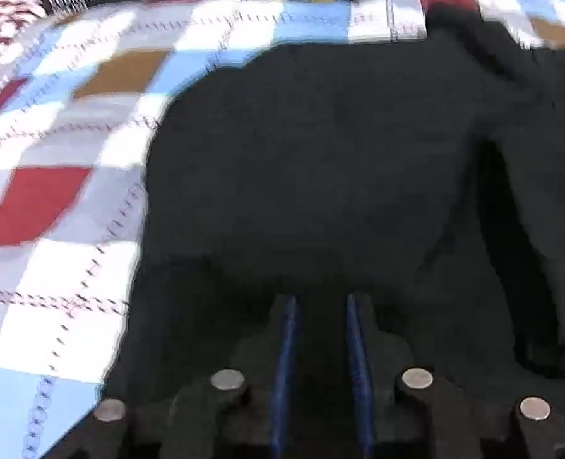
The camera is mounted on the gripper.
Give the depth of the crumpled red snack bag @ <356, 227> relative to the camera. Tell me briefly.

I can't spot any crumpled red snack bag.

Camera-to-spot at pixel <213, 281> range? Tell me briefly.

The spot at pixel <213, 281> sits about 16.1 cm away.

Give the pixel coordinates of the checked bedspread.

<8, 211>

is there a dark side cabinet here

no

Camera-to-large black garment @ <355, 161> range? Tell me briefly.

About 18.1 cm from the camera.

